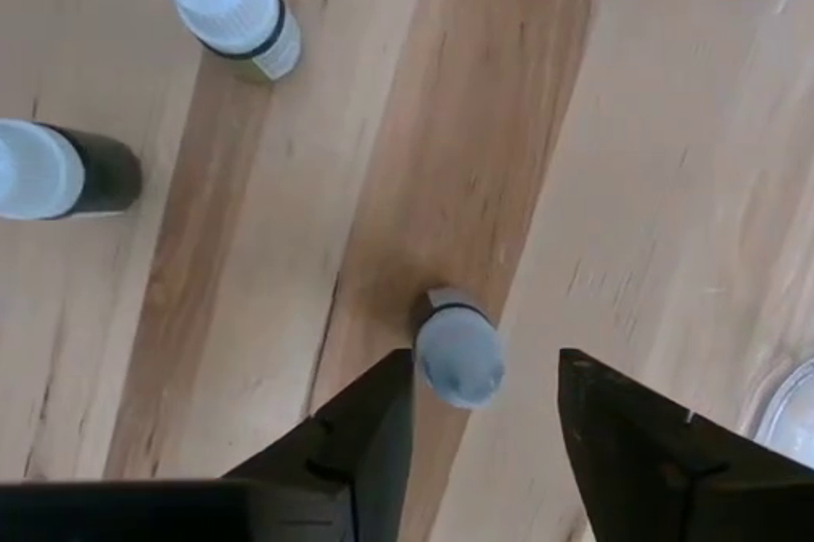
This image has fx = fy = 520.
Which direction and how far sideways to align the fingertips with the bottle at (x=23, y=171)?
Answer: 8.2cm left
